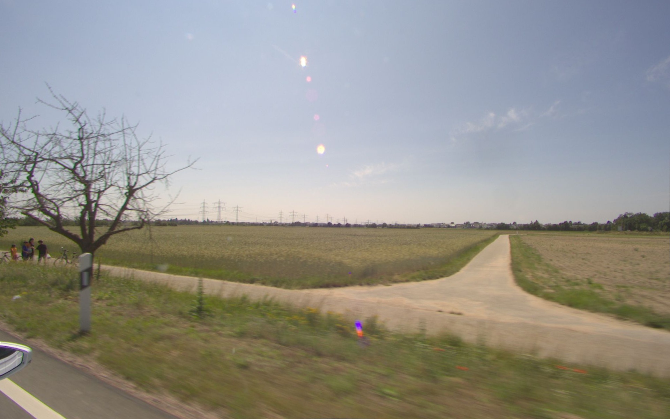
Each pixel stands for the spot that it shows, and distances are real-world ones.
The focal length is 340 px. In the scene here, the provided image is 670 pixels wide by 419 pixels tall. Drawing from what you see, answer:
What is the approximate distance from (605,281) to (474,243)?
2495cm

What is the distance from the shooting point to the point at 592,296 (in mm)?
12100

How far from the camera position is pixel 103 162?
1060 centimetres

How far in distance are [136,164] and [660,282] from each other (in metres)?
22.8

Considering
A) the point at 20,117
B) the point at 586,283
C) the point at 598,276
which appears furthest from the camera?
the point at 598,276

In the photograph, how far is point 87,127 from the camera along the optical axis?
10485 millimetres

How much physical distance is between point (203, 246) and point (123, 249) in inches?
218

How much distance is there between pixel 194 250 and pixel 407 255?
41.0 feet

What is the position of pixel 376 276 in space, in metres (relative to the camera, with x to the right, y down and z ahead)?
(1.87, 2.69, 15.86)

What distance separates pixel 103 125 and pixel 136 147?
2.25 metres

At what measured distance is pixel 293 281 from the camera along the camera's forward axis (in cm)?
1441

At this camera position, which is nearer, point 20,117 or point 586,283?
point 20,117

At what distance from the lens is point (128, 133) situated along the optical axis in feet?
37.8

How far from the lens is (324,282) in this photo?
1439cm

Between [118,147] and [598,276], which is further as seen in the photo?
[598,276]

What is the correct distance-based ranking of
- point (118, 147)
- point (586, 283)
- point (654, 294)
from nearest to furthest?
1. point (118, 147)
2. point (654, 294)
3. point (586, 283)

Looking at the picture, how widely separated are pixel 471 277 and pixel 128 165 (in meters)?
16.0

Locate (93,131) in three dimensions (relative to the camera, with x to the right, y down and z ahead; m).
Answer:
(-7.75, -2.59, 10.96)

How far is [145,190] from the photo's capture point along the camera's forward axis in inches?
477

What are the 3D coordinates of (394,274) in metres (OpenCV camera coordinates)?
(2.92, 2.77, 16.80)

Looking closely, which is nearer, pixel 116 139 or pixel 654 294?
pixel 116 139

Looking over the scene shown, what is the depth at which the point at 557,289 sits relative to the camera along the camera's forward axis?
13.5 m

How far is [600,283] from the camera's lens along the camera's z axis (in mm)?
14666
